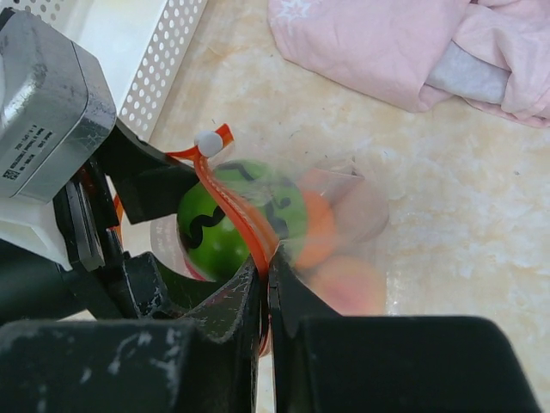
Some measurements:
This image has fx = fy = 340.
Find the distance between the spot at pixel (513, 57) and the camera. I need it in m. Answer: 0.315 m from the camera.
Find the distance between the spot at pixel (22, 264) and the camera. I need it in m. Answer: 0.135 m from the camera.
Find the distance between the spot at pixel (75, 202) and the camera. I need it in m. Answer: 0.137 m from the camera.
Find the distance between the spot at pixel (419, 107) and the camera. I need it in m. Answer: 0.373 m from the camera.
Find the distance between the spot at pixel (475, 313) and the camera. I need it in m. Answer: 0.347 m from the camera.
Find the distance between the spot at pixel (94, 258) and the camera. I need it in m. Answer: 0.125 m from the camera.
